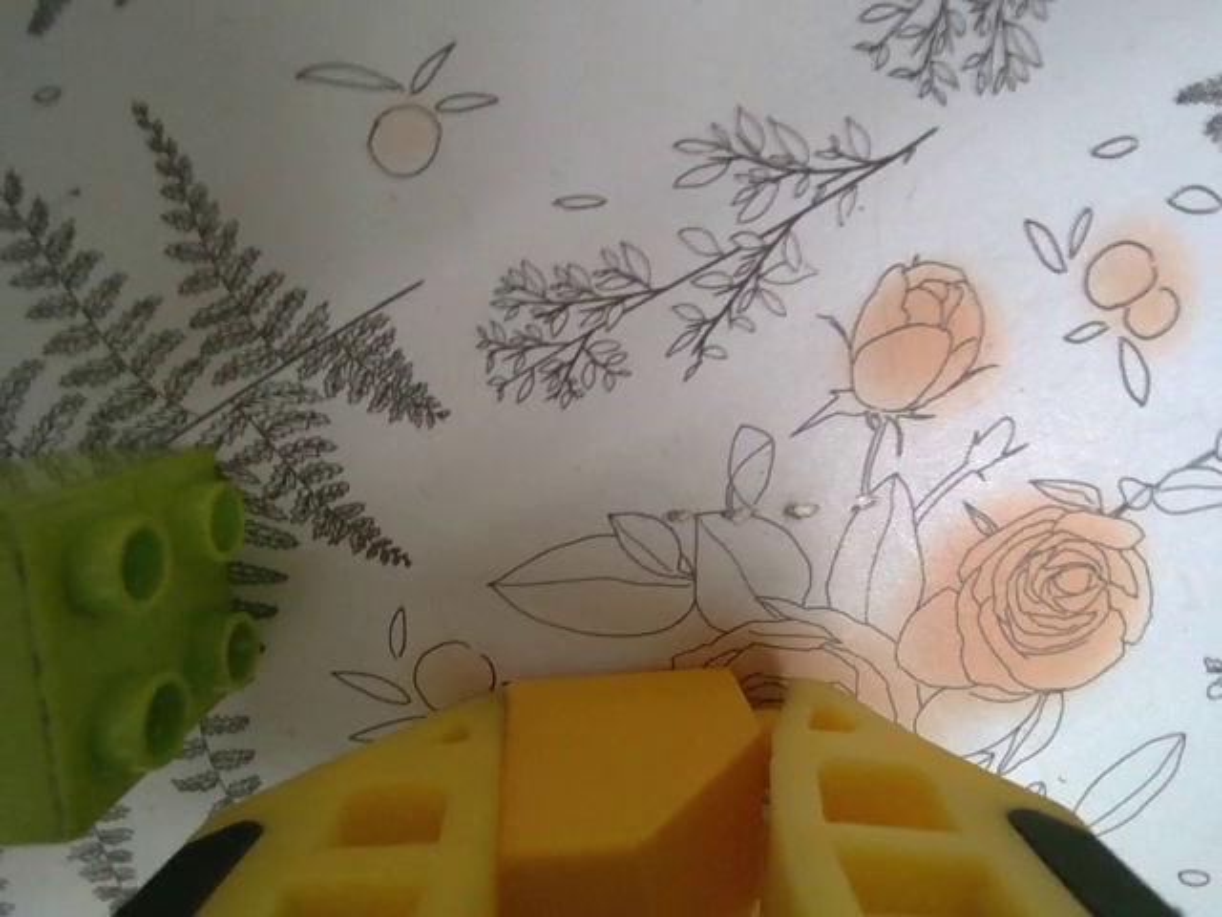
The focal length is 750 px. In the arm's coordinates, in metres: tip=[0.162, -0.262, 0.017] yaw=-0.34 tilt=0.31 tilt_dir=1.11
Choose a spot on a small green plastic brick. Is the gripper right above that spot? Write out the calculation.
Small green plastic brick: pixel (125, 644)
Where the gripper would land: (631, 732)
Error right in the image ≈ -0.050 m
Error up in the image ≈ 0.019 m
Image right, in the arm's axes = (cos(yaw), sin(yaw)) = (cos(-0.34), sin(-0.34)) = (0.943, -0.333)
Image up, in the arm's axes = (-sin(yaw), cos(yaw)) = (0.333, 0.943)
Move = error right × image right + error up × image up = -0.050 × (0.943, -0.333) + 0.019 × (0.333, 0.943) = (-0.041, 0.035) m
Target = tip + move = (0.162, -0.262) + (-0.041, 0.035) = (0.121, -0.227) m
Length of the move = √((-0.041)² + 0.035²) = 0.054 m
Lined up (within 0.02 m)? 0.054 ≥ 0.02, so no
